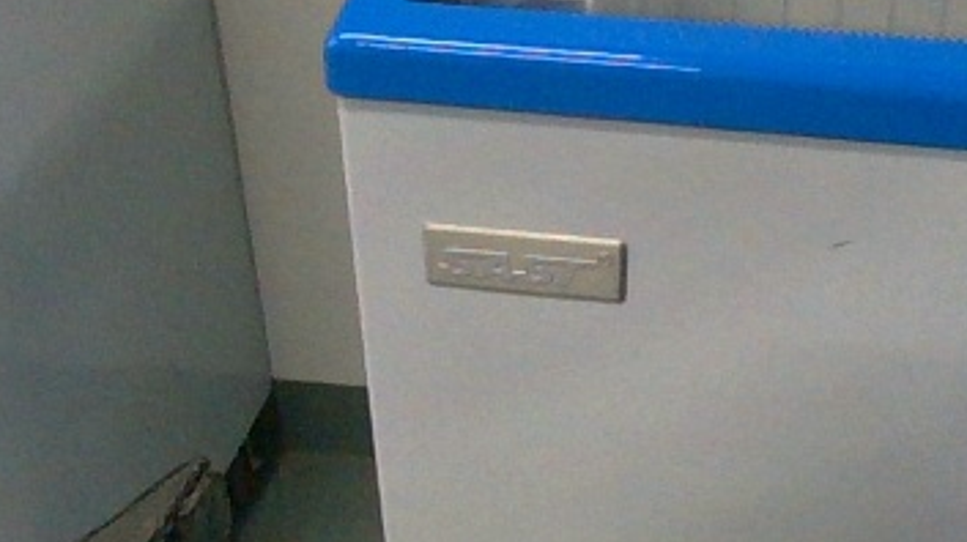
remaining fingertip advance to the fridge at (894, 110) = 23.2 centimetres.
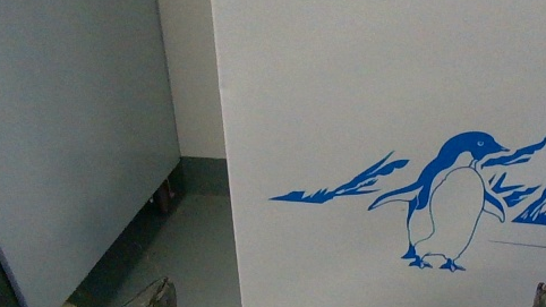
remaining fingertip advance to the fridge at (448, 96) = 23.4 centimetres.
